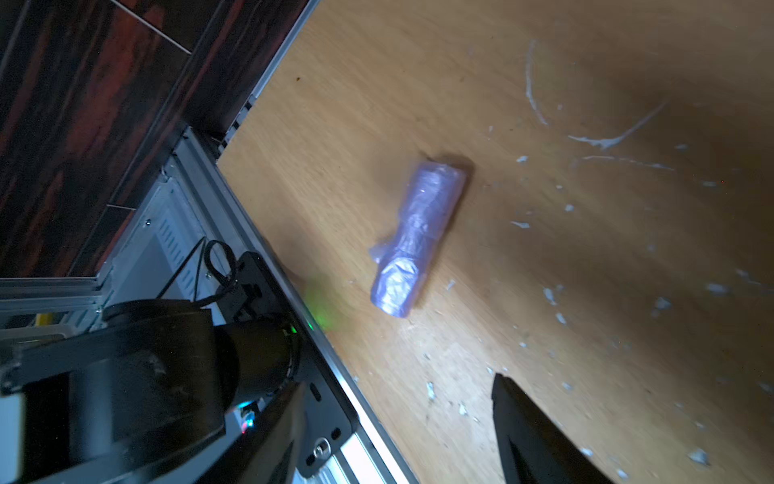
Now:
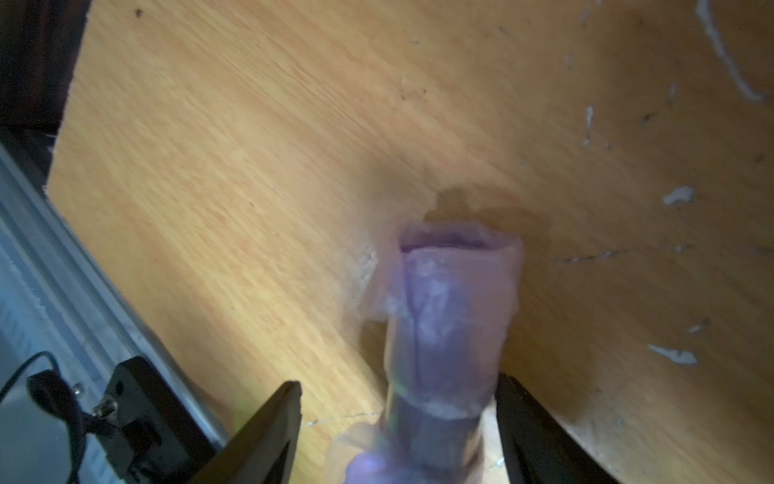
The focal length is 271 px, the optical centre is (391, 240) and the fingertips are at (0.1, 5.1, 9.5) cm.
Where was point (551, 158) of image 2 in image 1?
[476, 145]
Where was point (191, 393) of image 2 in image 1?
[282, 274]
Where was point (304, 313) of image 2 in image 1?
[357, 220]
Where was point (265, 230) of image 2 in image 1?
[344, 179]
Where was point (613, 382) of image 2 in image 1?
[497, 239]
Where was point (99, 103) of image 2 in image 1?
[264, 118]
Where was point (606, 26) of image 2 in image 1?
[497, 97]
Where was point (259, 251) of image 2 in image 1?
[339, 189]
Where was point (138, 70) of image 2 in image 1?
[291, 104]
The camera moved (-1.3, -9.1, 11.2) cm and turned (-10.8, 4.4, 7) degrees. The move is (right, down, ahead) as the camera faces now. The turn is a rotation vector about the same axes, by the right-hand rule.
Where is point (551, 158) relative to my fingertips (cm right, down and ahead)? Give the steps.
Same point in image 1: (476, 145)
Lens distortion: small
With the camera's turn undone = (476, 145) rotated by (10.8, -4.4, -7) degrees = (444, 76)
Disparity in x = 444 - 551 = -107 px
Pixels from centre = 444 - 391 = 53 px
Depth = (focal length * move right - pixels from centre * move ahead) / disparity = (271 * (-1.3) - 53 * 11.2) / (-107) = (-352.3 - 593.6) / (-107) = -945.9 / (-107) = 8.8 cm
Right of the camera: about 5.2 cm
Down from the camera: about -2.5 cm
From the fingertips = (right, down, depth) - fingertips = (5.2, -2.5, 8.8) - (0.1, 5.1, 9.5) = (5.1, -7.6, -0.7) cm
Between the fingers? no
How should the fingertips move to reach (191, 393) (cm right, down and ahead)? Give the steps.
Same point in image 1: (282, 274)
Lens distortion: small
With the camera's turn undone = (282, 274) rotated by (10.8, -4.4, -7) degrees = (260, 238)
Disparity in y = 238 - 393 = -155 px
Pixels from centre = 238 - 240 = -2 px
Depth = (focal length * move down - pixels from centre * move ahead) / disparity = (271 * (-9.1) - (-2) * 11.2) / (-155) = (-2466.1 - (-22.4)) / (-155) = -2443.7 / (-155) = 15.8 cm
Right of the camera: about -11.7 cm
Down from the camera: about 8.4 cm
From the fingertips = (right, down, depth) - fingertips = (-11.7, 8.4, 15.8) - (0.1, 5.1, 9.5) = (-11.8, 3.3, 6.3) cm
Between the fingers? no
